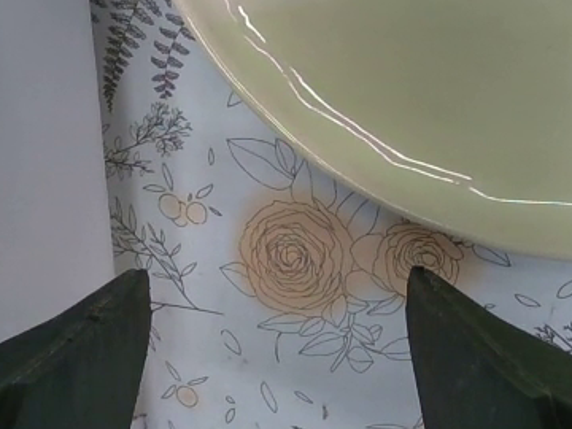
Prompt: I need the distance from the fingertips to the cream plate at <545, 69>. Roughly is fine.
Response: 3 in away.

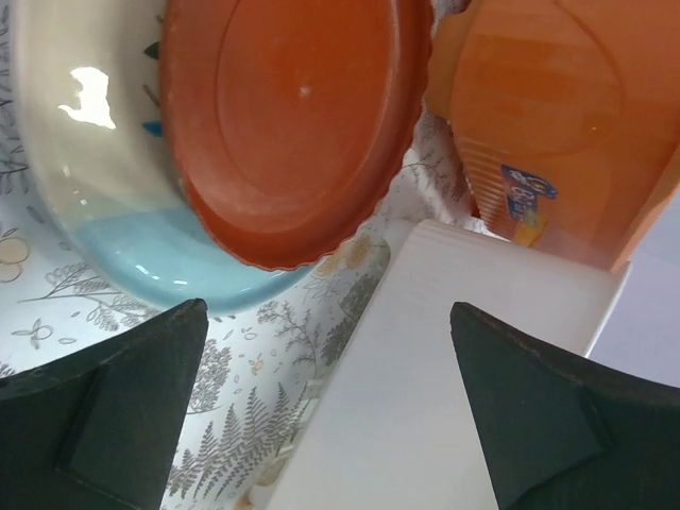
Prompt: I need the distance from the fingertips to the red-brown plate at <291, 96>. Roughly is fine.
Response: 4 in away.

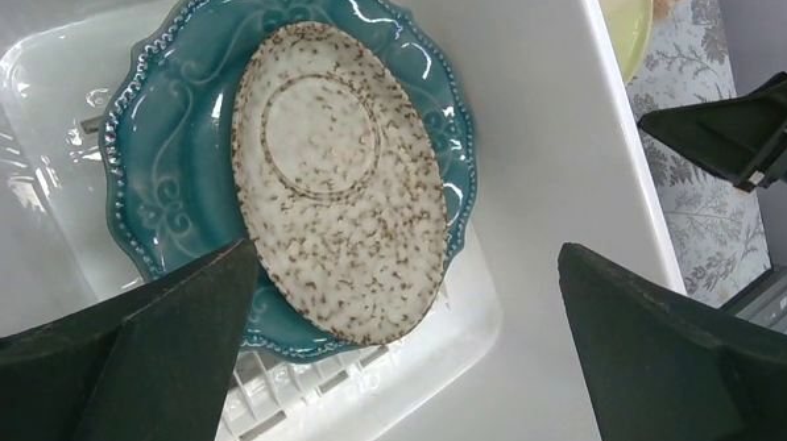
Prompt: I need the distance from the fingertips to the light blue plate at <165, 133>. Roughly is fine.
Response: 6 in away.

